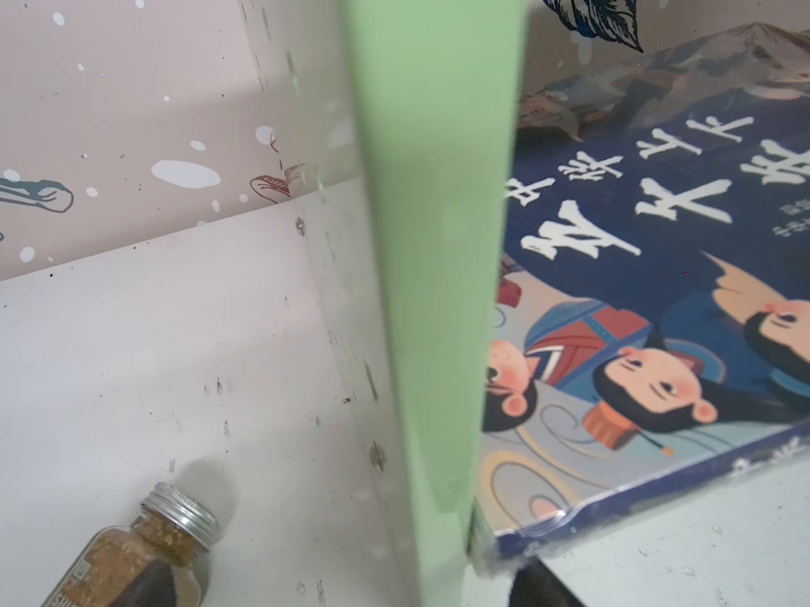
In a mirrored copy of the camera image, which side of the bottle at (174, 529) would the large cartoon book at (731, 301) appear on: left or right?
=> Left.
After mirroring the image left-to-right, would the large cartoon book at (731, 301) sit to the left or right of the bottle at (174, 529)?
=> Left.
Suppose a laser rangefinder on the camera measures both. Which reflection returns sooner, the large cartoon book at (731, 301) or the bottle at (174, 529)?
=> The large cartoon book.
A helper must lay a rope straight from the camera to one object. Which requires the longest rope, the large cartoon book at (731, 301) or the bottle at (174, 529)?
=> The bottle.
